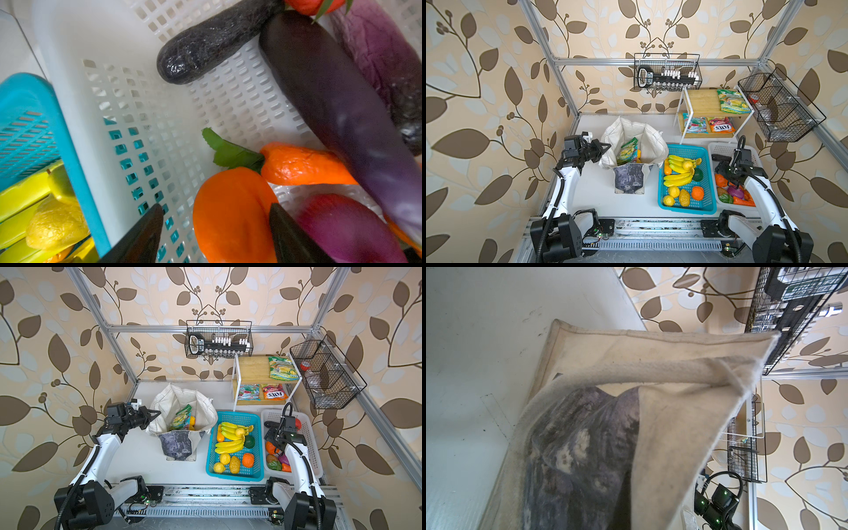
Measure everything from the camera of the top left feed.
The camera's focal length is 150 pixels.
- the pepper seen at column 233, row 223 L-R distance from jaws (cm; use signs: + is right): 1.1
